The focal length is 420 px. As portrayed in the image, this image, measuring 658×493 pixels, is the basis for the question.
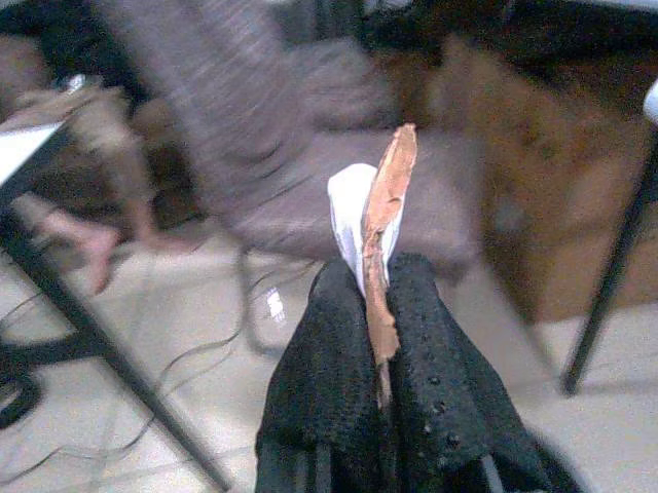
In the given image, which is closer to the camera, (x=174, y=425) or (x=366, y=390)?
(x=366, y=390)

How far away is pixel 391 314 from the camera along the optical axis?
7.4cm

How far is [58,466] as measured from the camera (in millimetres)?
859

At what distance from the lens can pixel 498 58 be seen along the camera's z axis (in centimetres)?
89.6

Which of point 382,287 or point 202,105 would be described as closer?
point 382,287

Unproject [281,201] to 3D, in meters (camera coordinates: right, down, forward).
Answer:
(-0.095, -0.083, 0.759)

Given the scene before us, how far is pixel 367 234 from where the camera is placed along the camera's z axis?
0.281 ft

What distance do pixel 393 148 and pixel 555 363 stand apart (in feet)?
3.145

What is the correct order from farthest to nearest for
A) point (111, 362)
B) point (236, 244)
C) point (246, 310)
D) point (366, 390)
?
point (246, 310), point (236, 244), point (111, 362), point (366, 390)

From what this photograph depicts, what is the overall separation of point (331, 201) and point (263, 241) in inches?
24.72

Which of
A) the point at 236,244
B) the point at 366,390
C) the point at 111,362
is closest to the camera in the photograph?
the point at 366,390

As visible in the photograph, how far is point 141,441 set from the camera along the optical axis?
876 millimetres

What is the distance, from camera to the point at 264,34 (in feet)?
2.702

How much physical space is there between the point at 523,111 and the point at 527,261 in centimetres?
31.6

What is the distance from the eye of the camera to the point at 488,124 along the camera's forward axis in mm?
979

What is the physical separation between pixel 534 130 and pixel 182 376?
93.2cm

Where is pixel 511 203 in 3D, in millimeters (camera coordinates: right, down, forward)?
(396, -99, 935)

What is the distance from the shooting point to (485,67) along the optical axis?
37.54 inches

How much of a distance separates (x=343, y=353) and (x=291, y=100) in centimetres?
89.3

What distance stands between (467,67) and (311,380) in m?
1.139

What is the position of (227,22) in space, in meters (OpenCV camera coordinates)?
(-0.189, -0.403, 0.741)

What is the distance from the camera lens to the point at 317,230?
68.1cm

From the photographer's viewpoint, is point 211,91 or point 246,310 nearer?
point 211,91
